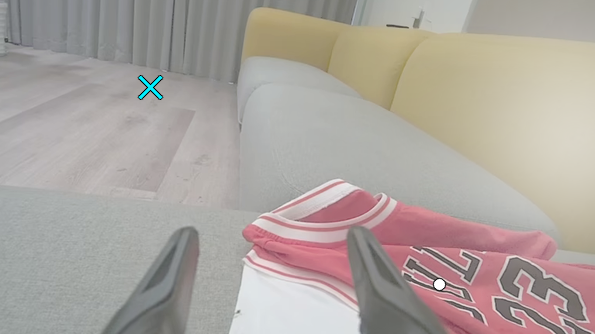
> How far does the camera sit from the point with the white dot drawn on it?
The point with the white dot drawn on it lies at roughly 32.6 centimeters from the camera.
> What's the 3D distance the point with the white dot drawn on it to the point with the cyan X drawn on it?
A straight line from the point with the white dot drawn on it to the point with the cyan X drawn on it would be 269.4 centimeters long.
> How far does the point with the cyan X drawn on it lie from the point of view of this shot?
The point with the cyan X drawn on it sits 266.8 centimeters from the camera.
